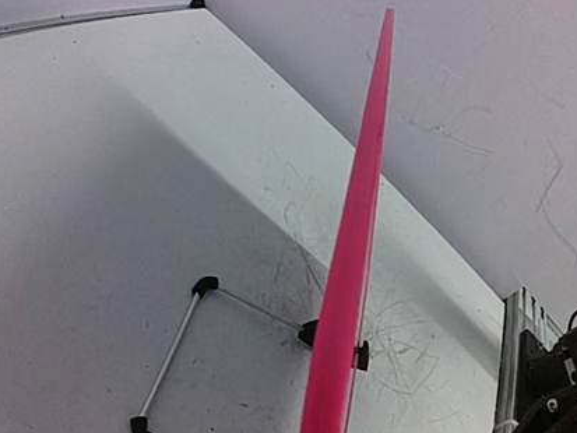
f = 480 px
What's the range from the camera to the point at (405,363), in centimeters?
~48.7 centimeters
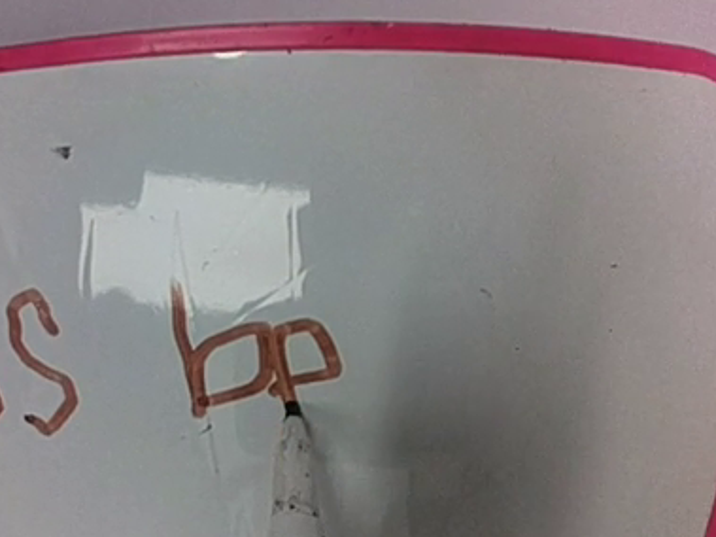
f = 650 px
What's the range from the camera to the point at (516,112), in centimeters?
~12.7 centimeters
